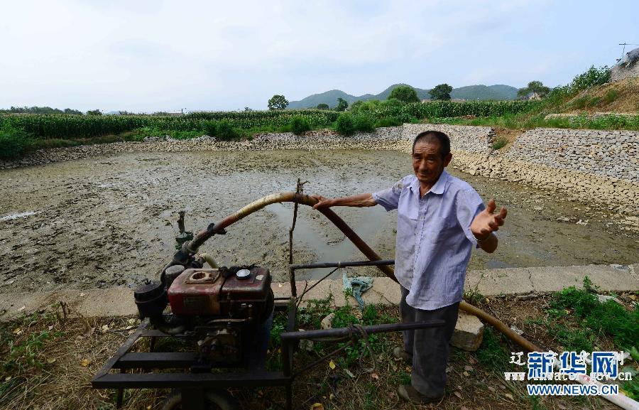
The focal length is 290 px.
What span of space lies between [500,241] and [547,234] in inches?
53.8

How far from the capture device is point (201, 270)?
2283 millimetres

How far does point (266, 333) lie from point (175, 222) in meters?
6.23

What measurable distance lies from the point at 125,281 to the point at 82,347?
7.76 feet

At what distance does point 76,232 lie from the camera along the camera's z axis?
7.00 metres

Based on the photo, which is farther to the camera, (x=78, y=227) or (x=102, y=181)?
(x=102, y=181)

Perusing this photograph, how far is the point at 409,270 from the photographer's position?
2150 mm

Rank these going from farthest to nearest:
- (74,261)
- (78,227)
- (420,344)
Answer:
(78,227) > (74,261) > (420,344)

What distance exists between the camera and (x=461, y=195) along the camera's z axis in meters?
1.82

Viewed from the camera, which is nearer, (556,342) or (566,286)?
(556,342)

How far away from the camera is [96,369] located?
2629 mm

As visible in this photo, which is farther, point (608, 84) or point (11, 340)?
point (608, 84)

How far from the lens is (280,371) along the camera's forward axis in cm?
205

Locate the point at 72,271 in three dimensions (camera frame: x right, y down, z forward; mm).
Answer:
(-4497, 1200, 5336)

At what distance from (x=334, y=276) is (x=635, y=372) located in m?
3.49

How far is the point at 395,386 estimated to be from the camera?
2.45 meters

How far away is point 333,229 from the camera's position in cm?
719

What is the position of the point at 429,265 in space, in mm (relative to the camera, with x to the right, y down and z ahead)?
(727, 400, 1945)

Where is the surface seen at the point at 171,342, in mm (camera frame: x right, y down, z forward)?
(-1439, 1339, 2854)

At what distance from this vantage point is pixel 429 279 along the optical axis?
1980 millimetres

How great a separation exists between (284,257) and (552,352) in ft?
13.7

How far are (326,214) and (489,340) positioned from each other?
2.00 metres

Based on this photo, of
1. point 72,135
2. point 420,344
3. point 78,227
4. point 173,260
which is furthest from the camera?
point 72,135
